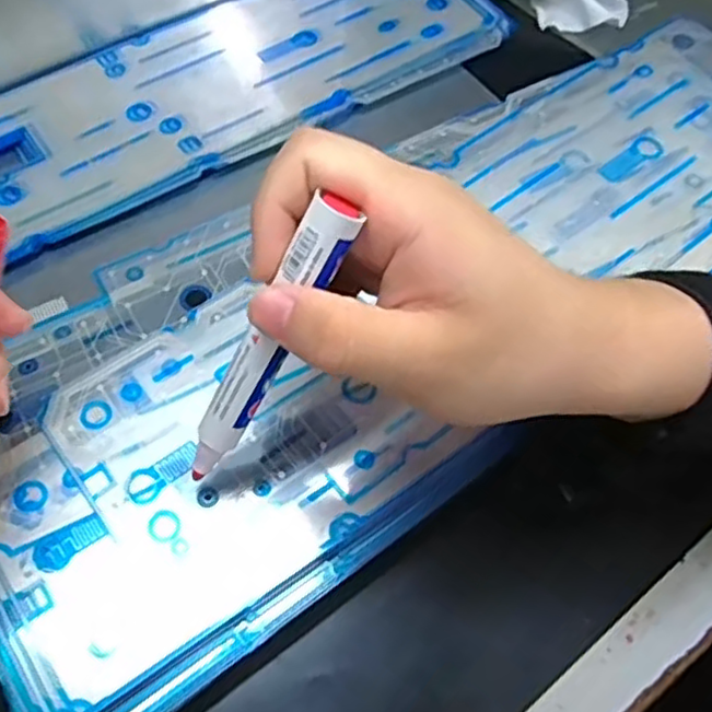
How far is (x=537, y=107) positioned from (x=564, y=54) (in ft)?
0.355

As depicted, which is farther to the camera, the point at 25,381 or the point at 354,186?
the point at 25,381

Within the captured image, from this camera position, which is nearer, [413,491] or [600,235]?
[413,491]

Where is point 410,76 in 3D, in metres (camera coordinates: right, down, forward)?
(0.030, -0.165, 0.439)

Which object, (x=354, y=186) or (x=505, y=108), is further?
(x=505, y=108)

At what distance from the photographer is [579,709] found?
0.287 meters

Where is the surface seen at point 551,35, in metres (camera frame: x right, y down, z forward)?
(0.123, -0.204, 0.486)

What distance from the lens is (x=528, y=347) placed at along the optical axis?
8.73 inches

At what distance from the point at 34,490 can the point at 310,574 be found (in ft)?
0.366

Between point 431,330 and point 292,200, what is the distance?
0.055 meters

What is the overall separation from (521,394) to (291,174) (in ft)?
0.314

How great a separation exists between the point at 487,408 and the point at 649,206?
195 mm

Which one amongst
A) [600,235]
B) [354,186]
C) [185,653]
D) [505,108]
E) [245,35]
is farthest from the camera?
[245,35]

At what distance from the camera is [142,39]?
44.0 centimetres

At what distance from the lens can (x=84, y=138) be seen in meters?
0.398

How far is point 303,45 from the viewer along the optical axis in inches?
17.63

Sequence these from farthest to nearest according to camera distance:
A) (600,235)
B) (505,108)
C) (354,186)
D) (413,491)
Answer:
1. (505,108)
2. (600,235)
3. (413,491)
4. (354,186)

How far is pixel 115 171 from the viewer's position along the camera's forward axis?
387mm

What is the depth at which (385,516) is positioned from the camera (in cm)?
28.4

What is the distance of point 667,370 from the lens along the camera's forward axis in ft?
0.792

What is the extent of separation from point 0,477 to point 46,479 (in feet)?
0.060

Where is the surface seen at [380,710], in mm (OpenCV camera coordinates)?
(8, 135, 278)

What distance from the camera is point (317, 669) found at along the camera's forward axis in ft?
0.924
